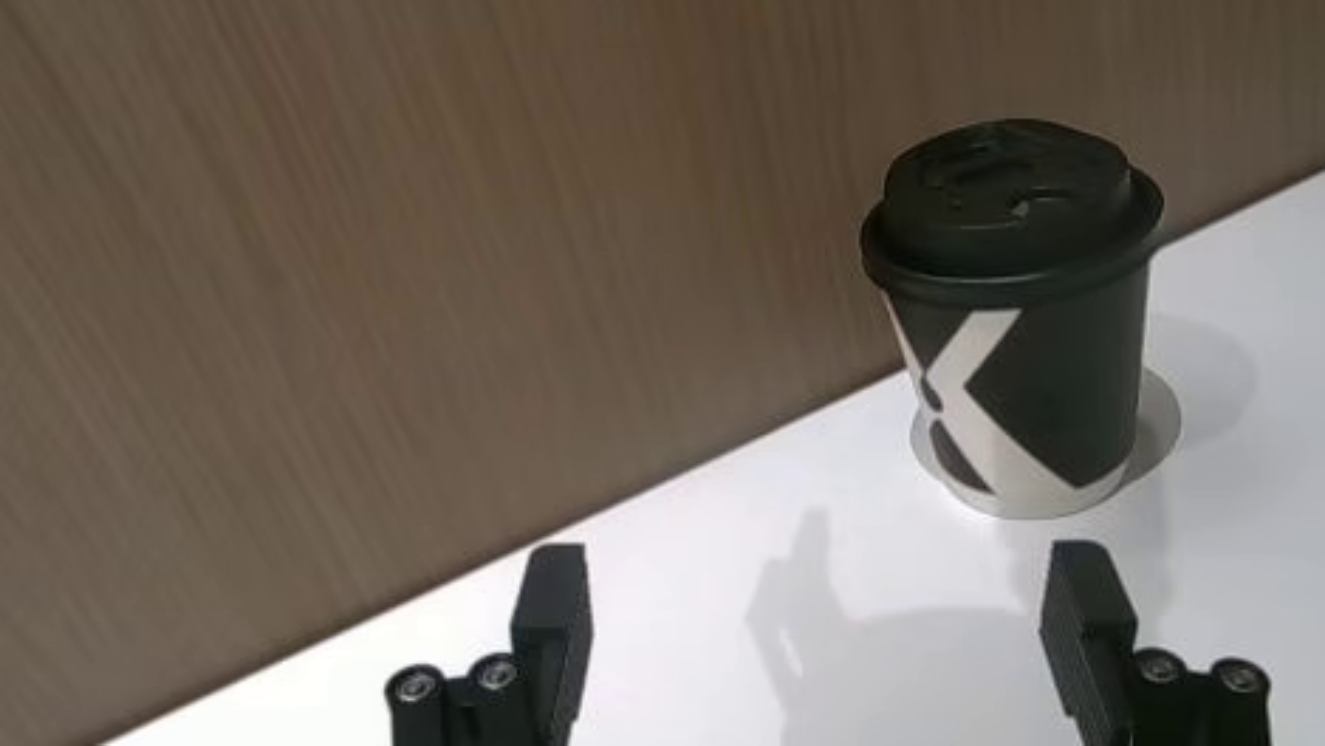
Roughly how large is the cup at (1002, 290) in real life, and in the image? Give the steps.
Physical size ~ 12.3 cm
Endpoints: (977, 507), (1023, 120)
Size in the image = sqrt((1023 - 977)**2 + (507 - 120)**2) = 390 px
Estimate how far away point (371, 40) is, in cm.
31.6
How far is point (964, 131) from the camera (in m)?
0.349
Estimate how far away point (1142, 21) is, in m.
0.445
